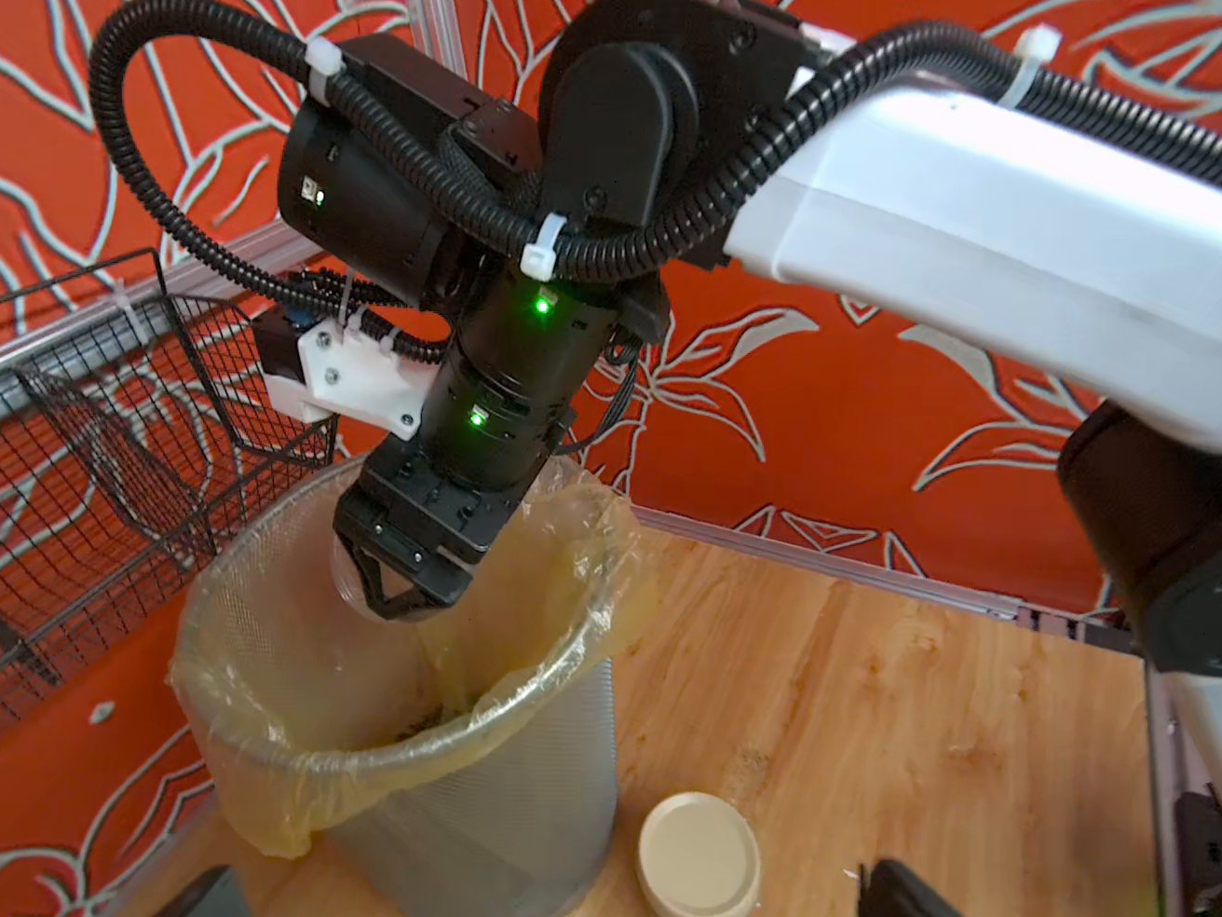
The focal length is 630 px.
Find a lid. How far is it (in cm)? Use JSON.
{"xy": [699, 850], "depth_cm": 42.5}
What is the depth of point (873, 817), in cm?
50.0
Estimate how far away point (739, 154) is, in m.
0.175
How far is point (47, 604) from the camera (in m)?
0.451
